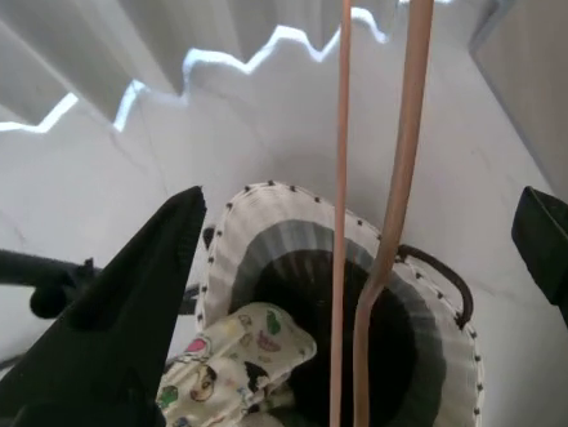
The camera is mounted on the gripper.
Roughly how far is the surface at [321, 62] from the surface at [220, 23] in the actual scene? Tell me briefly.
Best guess: 29.5 cm.
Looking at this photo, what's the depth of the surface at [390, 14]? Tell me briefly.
Close to 111.4 cm.
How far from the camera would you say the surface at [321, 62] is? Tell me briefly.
Depth: 114.6 cm.
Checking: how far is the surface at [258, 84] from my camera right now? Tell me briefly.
I'd estimate 113.8 cm.
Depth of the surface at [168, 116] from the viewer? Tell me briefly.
Depth: 113.5 cm.
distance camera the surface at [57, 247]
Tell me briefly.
It's about 108.4 cm away.
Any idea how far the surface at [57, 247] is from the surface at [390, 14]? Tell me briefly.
About 106.0 cm.
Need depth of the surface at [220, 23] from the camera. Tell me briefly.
About 99.4 cm from the camera.
